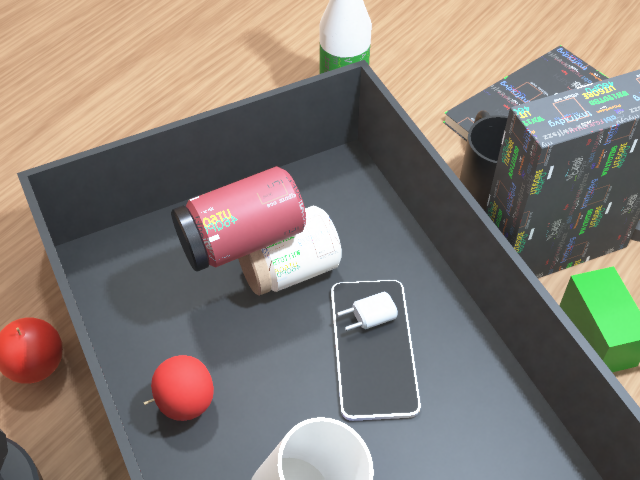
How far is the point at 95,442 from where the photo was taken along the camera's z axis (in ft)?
2.736

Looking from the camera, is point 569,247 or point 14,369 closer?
point 14,369

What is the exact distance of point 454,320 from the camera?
0.917 m

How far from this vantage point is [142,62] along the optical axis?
1173 mm

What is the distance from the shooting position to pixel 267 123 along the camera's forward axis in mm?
987

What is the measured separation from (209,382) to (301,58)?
1.730 ft

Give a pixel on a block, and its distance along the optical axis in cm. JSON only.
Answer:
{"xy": [605, 316], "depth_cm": 85.6}

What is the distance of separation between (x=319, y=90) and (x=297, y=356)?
30.5 cm

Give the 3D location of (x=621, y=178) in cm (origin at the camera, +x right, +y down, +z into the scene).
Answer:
(29.8, -6.1, 86.1)

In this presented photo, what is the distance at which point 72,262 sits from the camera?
96.2 cm

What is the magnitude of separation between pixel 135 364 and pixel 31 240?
8.39 inches

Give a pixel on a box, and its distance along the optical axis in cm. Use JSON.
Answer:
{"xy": [570, 175], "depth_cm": 82.0}

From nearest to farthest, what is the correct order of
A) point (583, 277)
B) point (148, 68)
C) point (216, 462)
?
point (216, 462)
point (583, 277)
point (148, 68)

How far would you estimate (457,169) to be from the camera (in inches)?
41.50

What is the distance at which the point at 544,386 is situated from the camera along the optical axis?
0.852 m

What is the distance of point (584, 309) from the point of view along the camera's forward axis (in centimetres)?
87.1

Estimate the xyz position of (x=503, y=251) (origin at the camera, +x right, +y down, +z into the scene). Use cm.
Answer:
(17.5, 1.1, 83.1)

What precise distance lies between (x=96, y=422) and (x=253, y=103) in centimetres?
37.3

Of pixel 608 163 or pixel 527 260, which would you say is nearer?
pixel 608 163
